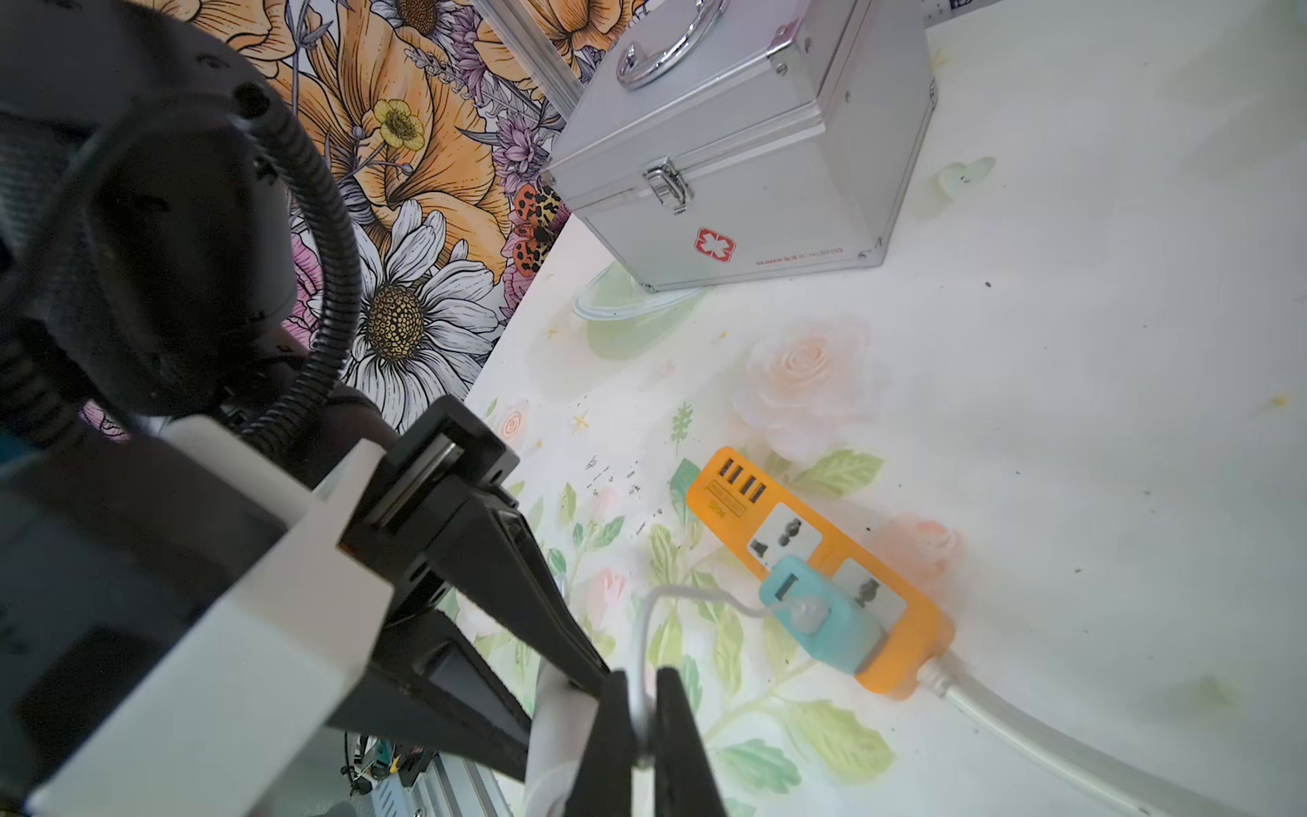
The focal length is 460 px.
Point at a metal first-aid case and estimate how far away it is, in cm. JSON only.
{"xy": [737, 146], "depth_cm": 30.8}
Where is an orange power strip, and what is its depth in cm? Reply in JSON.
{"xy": [760, 520], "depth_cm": 28.1}
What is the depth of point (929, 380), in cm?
28.4
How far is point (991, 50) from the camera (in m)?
0.364
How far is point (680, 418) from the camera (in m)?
0.406
